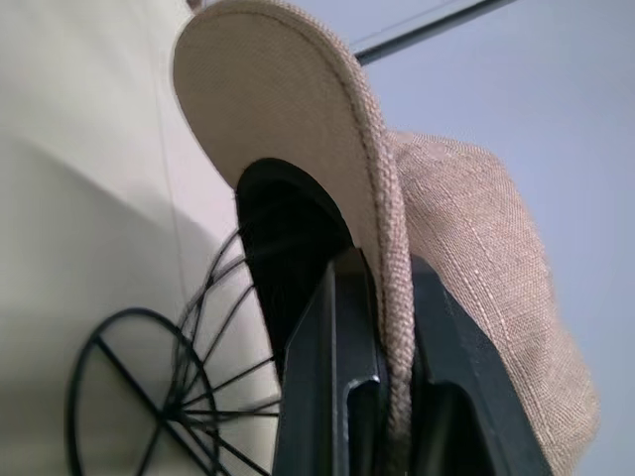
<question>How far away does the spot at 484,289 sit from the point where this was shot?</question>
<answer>4 in.</answer>
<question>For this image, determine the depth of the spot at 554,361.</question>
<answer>4 in.</answer>
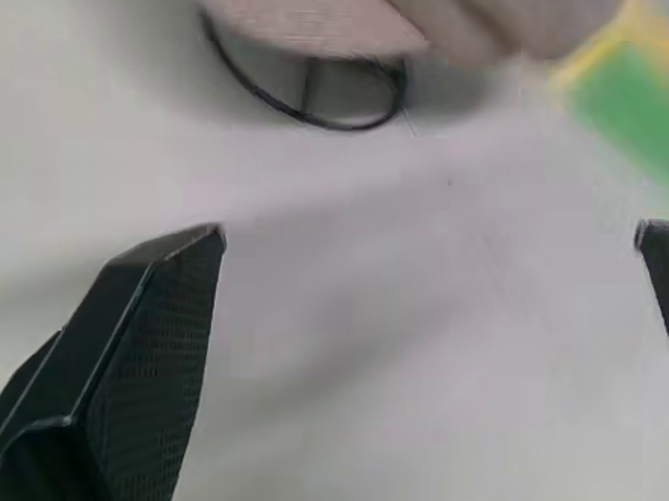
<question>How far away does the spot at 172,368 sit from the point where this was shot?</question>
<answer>3 in.</answer>
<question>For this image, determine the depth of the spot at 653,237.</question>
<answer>4 in.</answer>
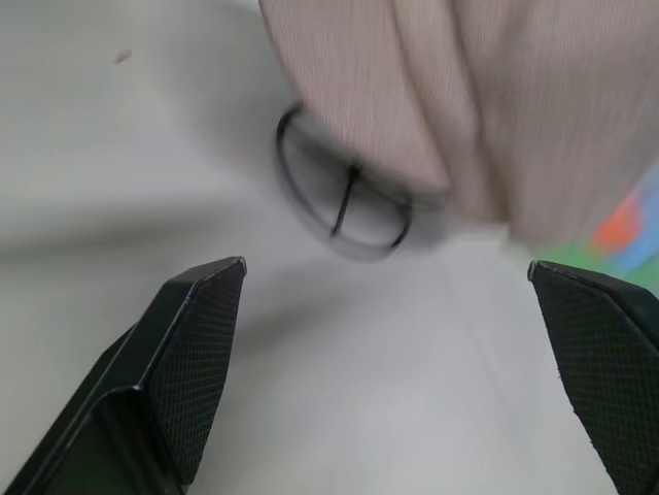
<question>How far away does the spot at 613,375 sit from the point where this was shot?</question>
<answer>3 in.</answer>
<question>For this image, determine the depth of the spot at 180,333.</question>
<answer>3 in.</answer>
